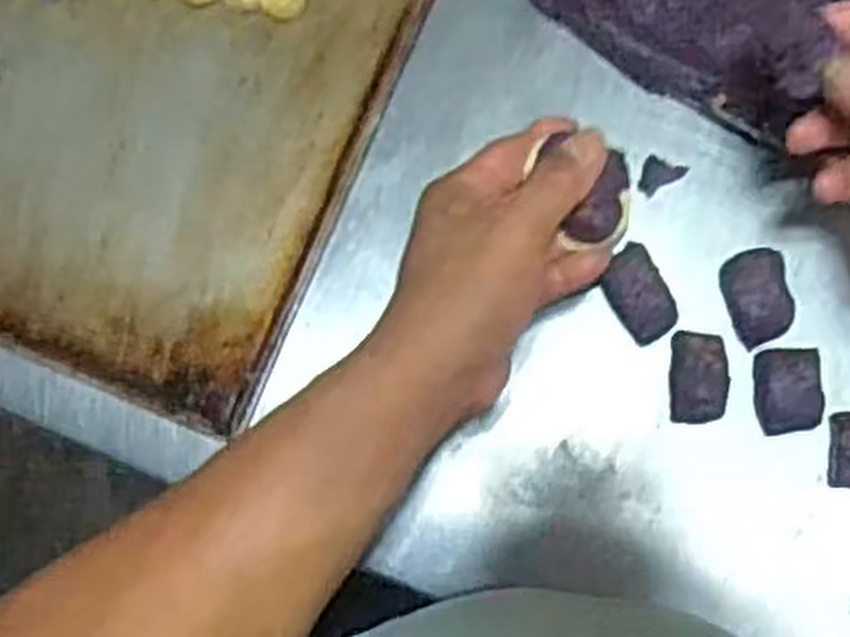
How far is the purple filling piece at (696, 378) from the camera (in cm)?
59.9
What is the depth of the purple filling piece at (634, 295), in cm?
60.5
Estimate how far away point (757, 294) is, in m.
0.594
